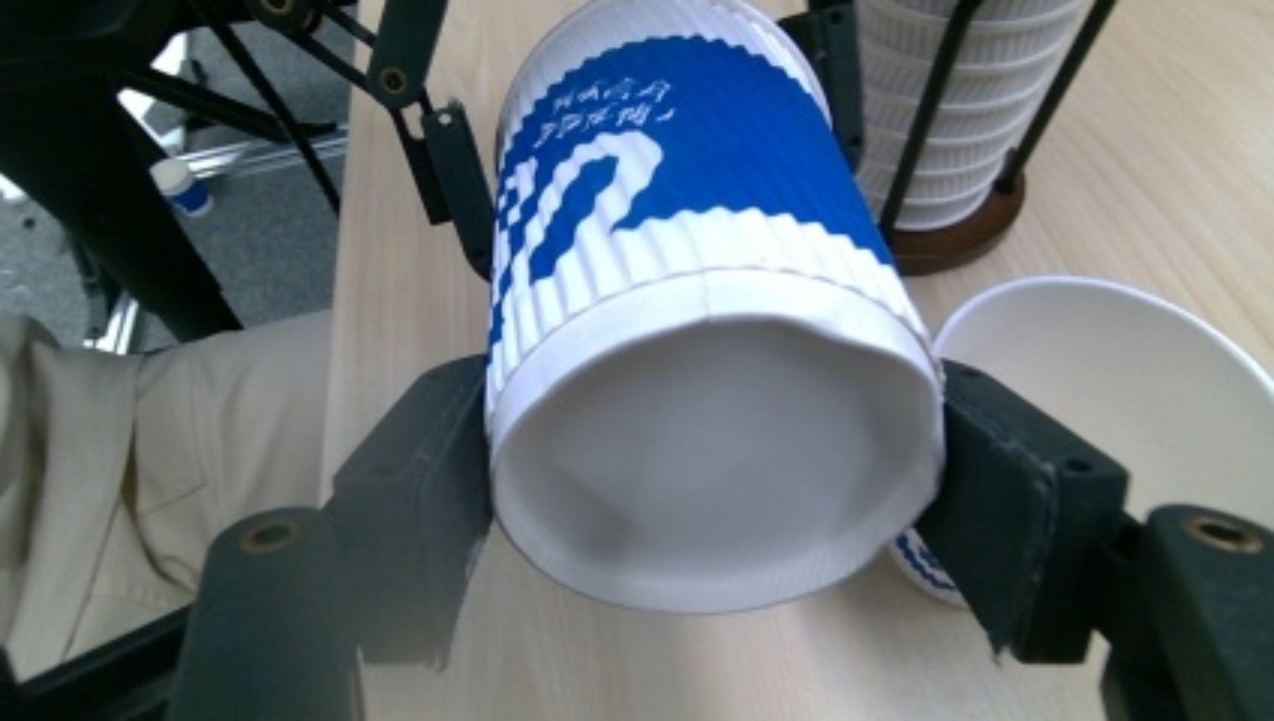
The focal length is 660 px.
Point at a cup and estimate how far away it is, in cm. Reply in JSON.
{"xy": [713, 404], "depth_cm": 7.7}
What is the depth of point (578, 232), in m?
0.075
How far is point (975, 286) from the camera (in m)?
0.275
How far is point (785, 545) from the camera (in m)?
0.089
